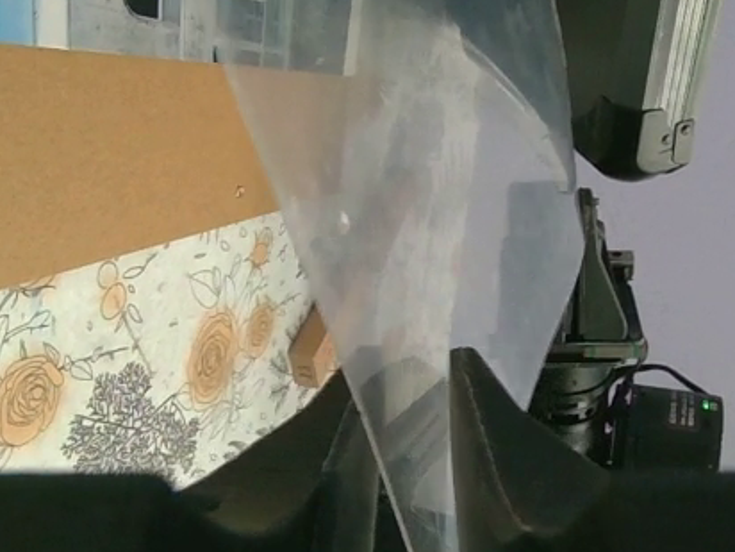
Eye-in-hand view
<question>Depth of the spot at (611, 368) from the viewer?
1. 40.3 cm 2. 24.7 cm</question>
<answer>1</answer>
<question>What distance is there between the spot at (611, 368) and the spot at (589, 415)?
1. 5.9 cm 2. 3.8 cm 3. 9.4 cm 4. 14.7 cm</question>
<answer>2</answer>
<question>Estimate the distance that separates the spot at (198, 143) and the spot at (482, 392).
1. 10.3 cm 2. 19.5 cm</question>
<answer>2</answer>
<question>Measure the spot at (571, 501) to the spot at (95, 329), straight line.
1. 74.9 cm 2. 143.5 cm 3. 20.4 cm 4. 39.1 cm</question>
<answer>3</answer>
